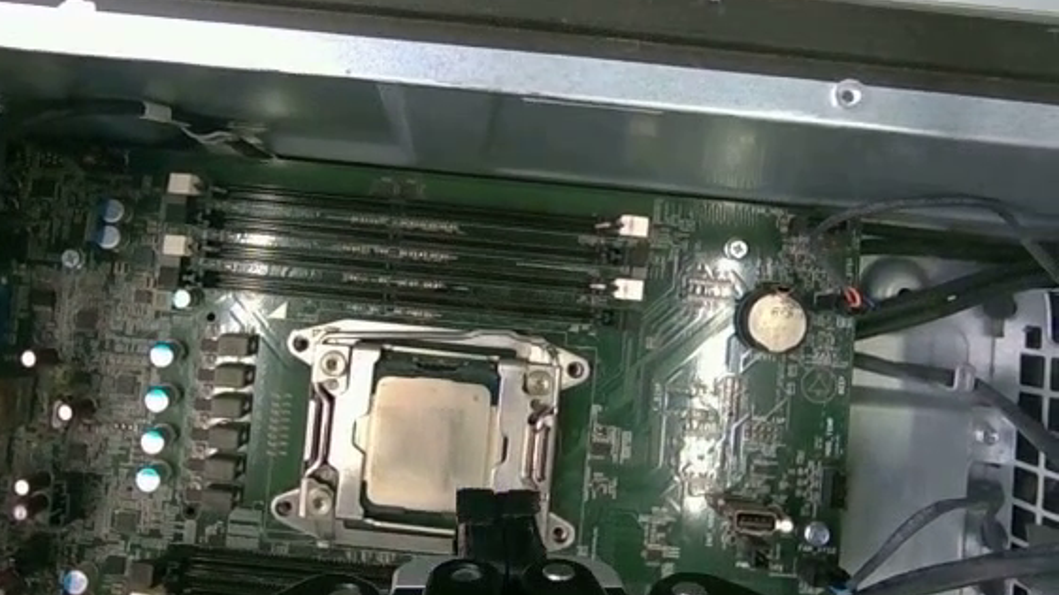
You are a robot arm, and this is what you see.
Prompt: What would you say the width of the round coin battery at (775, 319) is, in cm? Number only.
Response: 2.4

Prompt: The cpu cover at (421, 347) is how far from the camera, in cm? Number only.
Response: 25.0

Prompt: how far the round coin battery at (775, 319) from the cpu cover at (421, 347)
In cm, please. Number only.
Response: 12.0

